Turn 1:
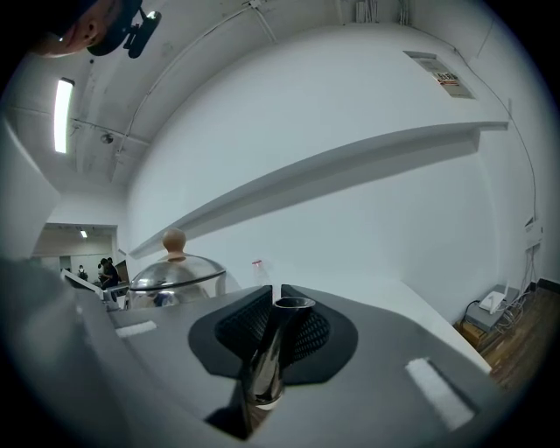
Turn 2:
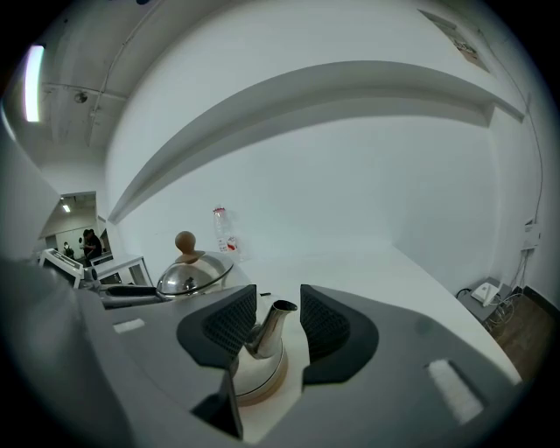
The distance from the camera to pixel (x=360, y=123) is 408 millimetres.
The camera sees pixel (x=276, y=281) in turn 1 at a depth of 762 millimetres.
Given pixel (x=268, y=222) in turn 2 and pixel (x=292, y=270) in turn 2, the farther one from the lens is pixel (x=268, y=222) in turn 2.
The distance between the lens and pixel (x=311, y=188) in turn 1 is 688 millimetres.
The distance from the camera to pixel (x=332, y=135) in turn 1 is 500 millimetres.
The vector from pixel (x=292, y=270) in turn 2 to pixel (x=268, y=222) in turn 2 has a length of 242 millimetres.
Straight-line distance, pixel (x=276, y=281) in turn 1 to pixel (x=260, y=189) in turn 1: 566 millimetres.
